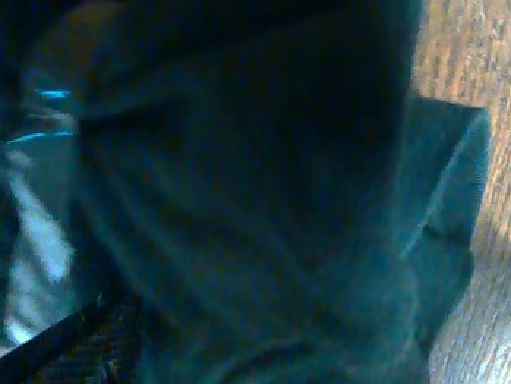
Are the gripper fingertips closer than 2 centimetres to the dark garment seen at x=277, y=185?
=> no
